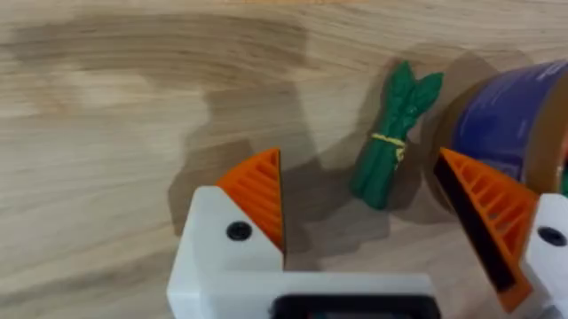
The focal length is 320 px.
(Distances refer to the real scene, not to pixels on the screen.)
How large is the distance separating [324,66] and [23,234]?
203 mm

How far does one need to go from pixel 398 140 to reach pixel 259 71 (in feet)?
0.350

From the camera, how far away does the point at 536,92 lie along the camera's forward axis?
190 mm

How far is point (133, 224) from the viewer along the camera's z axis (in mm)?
191

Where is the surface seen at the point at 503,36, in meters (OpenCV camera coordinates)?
(0.183, -0.104, 0.265)

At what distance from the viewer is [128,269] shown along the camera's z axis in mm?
192

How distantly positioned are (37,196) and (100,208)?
0.103ft

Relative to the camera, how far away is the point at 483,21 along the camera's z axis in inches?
10.16

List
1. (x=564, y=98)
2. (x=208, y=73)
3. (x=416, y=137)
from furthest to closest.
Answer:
(x=416, y=137) → (x=208, y=73) → (x=564, y=98)

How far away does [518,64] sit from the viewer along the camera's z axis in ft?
0.895

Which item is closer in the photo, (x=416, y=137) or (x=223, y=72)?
(x=223, y=72)

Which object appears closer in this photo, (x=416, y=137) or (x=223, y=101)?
(x=223, y=101)

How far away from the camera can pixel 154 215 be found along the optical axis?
0.194 meters

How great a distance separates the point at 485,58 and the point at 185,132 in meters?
0.242

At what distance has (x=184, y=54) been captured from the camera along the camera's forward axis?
7.54 inches

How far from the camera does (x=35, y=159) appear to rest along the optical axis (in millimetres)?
173

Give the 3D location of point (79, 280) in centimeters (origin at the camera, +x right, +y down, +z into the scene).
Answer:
(-11.5, 6.7, 18.4)

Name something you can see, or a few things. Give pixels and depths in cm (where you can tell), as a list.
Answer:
- dull-green vegetable (389, 141): 22.4 cm
- bucket (508, 120)
